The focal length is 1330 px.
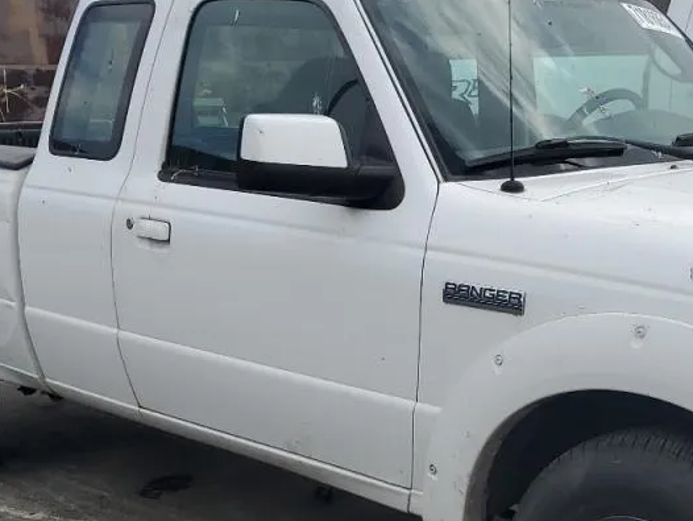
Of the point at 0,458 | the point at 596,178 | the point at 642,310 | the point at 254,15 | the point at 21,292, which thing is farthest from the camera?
the point at 0,458

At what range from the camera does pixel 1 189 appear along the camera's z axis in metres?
4.86

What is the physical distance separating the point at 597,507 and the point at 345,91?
139cm

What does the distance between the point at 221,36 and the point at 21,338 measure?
142cm

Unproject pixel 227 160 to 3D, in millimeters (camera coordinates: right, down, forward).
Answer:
(-348, -292, 4066)

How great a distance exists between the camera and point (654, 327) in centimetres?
280

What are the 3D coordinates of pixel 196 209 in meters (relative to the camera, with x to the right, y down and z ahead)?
(-0.44, -0.15, 4.04)

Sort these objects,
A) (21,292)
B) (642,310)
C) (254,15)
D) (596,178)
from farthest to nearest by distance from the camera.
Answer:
1. (21,292)
2. (254,15)
3. (596,178)
4. (642,310)

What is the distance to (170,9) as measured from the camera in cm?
437

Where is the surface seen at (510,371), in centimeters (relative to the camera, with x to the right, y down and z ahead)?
(39, 26, 310)

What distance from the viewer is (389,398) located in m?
3.46

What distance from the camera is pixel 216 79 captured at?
13.7 feet

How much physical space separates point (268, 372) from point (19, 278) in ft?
4.57

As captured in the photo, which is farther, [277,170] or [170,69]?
[170,69]

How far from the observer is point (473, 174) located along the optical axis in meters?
3.39

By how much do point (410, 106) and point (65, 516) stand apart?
2.45m

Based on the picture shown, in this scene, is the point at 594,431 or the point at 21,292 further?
the point at 21,292

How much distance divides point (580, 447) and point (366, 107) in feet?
3.69

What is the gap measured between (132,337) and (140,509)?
3.62 feet

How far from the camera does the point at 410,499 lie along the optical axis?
3.47 metres

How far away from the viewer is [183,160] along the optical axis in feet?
13.8

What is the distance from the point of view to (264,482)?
17.6 feet
